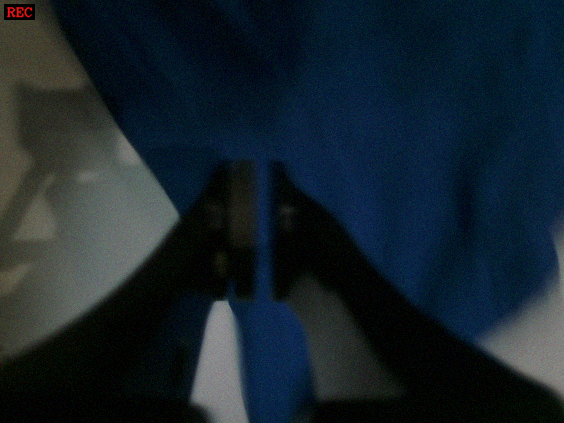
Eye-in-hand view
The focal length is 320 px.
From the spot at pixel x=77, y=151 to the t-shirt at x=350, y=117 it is 13.8 centimetres.
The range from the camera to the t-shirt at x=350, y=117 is 16.6 centimetres.
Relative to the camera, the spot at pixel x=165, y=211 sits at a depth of 17.0 centimetres.
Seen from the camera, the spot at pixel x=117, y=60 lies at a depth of 13.8 centimetres.
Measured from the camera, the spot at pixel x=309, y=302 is 8.1 centimetres away.
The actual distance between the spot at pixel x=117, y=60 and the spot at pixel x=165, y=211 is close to 7.6 centimetres.
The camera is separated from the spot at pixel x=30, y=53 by 13.7 centimetres.
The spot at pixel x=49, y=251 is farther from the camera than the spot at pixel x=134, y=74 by 2.3 centimetres.
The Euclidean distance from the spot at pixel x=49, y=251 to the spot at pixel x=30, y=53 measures 9.8 centimetres.
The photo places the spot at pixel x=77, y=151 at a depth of 15.3 centimetres.
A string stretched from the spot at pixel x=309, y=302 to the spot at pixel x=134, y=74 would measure 12.7 centimetres.
